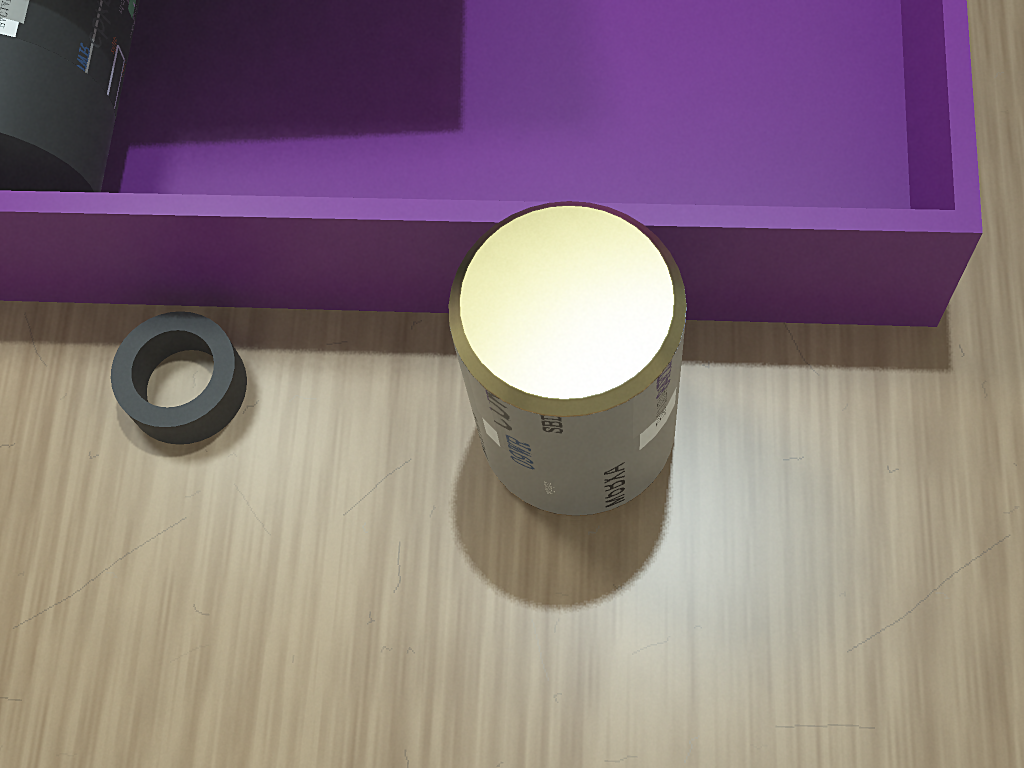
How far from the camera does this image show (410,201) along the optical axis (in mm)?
492

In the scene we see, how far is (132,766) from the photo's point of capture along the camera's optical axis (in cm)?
49.8

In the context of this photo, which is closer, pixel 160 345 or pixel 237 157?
pixel 160 345

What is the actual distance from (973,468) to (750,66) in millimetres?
192

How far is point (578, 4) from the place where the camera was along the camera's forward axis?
606 millimetres

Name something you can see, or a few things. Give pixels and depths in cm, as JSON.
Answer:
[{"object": "can", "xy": [571, 353], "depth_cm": 42.7}]

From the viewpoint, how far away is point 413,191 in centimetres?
57.6

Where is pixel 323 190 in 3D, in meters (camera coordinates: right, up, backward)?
(-0.078, 0.080, -0.580)

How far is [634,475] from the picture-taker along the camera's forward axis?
0.494 meters

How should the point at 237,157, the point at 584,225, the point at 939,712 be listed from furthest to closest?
the point at 237,157 > the point at 939,712 > the point at 584,225

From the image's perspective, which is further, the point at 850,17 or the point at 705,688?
the point at 850,17

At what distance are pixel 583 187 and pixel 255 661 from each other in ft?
0.743

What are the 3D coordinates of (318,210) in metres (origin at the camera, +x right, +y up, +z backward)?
(-0.068, 0.061, -0.493)

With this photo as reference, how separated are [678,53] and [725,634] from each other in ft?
0.808

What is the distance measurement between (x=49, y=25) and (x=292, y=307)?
0.457 ft

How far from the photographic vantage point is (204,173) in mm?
587

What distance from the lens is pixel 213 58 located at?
609 millimetres

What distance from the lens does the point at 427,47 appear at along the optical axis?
0.603 metres
